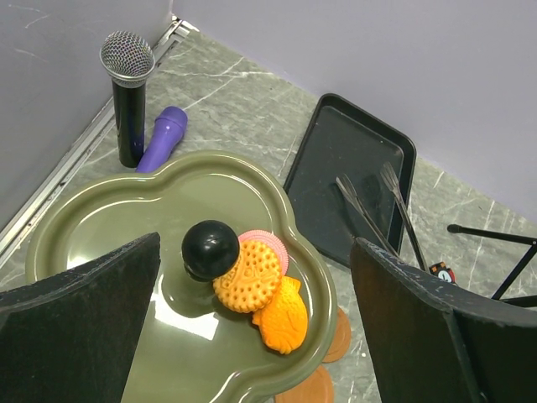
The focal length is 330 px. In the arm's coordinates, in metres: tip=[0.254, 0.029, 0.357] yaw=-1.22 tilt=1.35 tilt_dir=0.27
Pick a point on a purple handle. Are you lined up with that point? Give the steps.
Purple handle: pixel (170, 123)
Where the gripper would land if lowered vertically: (239, 257)
Gap right in the image ~ -0.048 m
Gap up in the image ~ 0.280 m
Image right, in the arm's axes = (cos(yaw), sin(yaw)) = (cos(-1.22), sin(-1.22)) = (0.344, -0.939)
Image up, in the arm's axes = (-sin(yaw), cos(yaw)) = (0.939, 0.344)
Move = gap right * image right + gap up * image up = -0.048 * (0.344, -0.939) + 0.280 * (0.939, 0.344) = (0.246, 0.141) m
Goal = tip + move = (0.254, 0.029) + (0.246, 0.141) = (0.500, 0.170) m
Length of the move = sqrt(0.246**2 + 0.141**2) = 0.284 m
Lined up (within 0.02 m)? 0.284 >= 0.02, so no
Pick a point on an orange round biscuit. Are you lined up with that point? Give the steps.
Orange round biscuit: pixel (248, 285)
Where the gripper would land if lowered vertically: (239, 257)
Gap right in the image ~ 0.019 m
Gap up in the image ~ -0.006 m
Image right, in the arm's axes = (cos(yaw), sin(yaw)) = (cos(-1.22), sin(-1.22)) = (0.344, -0.939)
Image up, in the arm's axes = (-sin(yaw), cos(yaw)) = (0.939, 0.344)
Move = gap right * image right + gap up * image up = 0.019 * (0.344, -0.939) + (-0.006) * (0.939, 0.344) = (0.001, -0.020) m
Goal = tip + move = (0.254, 0.029) + (0.001, -0.020) = (0.255, 0.009) m
Length of the move = sqrt(0.001**2 + (-0.020)**2) = 0.02002 m
Lined up (within 0.02 m)? 0.02002 >= 0.02, so no
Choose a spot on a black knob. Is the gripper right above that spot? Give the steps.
Black knob: pixel (210, 248)
Where the gripper would land if lowered vertically: (239, 257)
Gap right in the image ~ -0.017 m
Gap up in the image ~ 0.000 m
Image right, in the arm's axes = (cos(yaw), sin(yaw)) = (cos(-1.22), sin(-1.22)) = (0.344, -0.939)
Image up, in the arm's axes = (-sin(yaw), cos(yaw)) = (0.939, 0.344)
Move = gap right * image right + gap up * image up = -0.017 * (0.344, -0.939) + 0.000 * (0.939, 0.344) = (-0.006, 0.016) m
Goal = tip + move = (0.254, 0.029) + (-0.006, 0.016) = (0.248, 0.045) m
Length of the move = sqrt((-0.006)**2 + 0.016**2) = 0.017 m
Lined up (within 0.02 m)? 0.017 < 0.02, so yes
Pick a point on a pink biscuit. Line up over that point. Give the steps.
Pink biscuit: pixel (260, 235)
Where the gripper would land if lowered vertically: (239, 257)
Gap right in the image ~ 0.031 m
Gap up in the image ~ 0.036 m
Image right, in the arm's axes = (cos(yaw), sin(yaw)) = (cos(-1.22), sin(-1.22)) = (0.344, -0.939)
Image up, in the arm's axes = (-sin(yaw), cos(yaw)) = (0.939, 0.344)
Move = gap right * image right + gap up * image up = 0.031 * (0.344, -0.939) + 0.036 * (0.939, 0.344) = (0.044, -0.017) m
Goal = tip + move = (0.254, 0.029) + (0.044, -0.017) = (0.298, 0.012) m
Length of the move = sqrt(0.044**2 + (-0.017)**2) = 0.047 m
Lined up before moving (within 0.02 m)? 0.047 >= 0.02, so no
